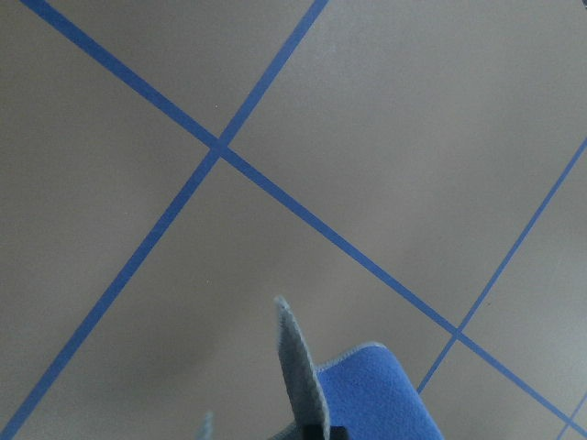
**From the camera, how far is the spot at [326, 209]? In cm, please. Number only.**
41.6

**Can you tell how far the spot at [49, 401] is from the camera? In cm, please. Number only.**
34.3

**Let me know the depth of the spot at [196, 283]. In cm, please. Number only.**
37.5

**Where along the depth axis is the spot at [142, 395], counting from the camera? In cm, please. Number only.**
37.8

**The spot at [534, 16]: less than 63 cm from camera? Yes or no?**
Yes.

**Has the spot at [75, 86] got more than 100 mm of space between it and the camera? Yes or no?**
Yes.

